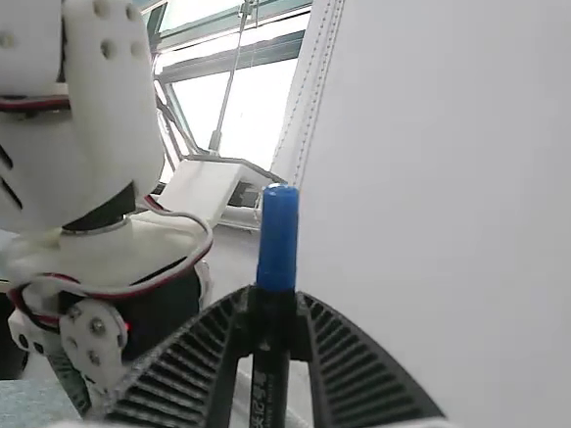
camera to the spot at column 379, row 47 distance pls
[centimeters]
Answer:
Around 55.9 cm
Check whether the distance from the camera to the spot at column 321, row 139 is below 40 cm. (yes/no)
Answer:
No
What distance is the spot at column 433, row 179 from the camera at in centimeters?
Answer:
Around 45.8 cm
